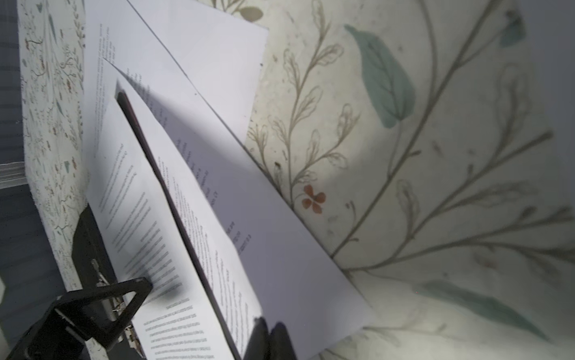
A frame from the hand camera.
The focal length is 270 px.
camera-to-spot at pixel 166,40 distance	0.160 metres
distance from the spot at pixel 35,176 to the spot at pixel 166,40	0.677 metres
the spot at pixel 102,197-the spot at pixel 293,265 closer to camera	the spot at pixel 293,265
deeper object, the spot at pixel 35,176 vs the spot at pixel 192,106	the spot at pixel 35,176
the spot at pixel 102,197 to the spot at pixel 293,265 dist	0.271 metres
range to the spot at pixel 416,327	0.101 metres
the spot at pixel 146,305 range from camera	0.283 metres
